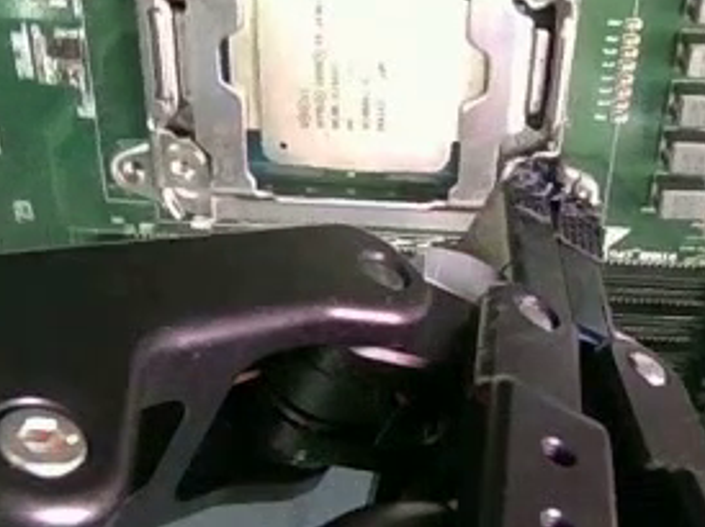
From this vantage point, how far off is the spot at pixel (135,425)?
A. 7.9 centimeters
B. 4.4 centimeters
A
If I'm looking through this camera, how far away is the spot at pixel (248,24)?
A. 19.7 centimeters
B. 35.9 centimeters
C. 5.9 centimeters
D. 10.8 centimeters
A
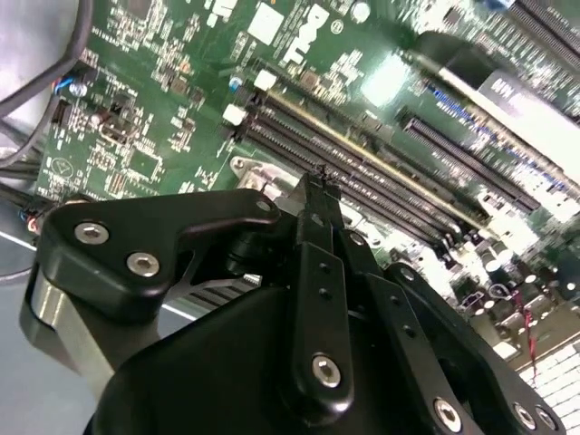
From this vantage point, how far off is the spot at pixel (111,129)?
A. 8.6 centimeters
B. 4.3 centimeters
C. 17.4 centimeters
C
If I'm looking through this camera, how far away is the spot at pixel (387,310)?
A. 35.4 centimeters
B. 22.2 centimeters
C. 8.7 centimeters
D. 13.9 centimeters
C
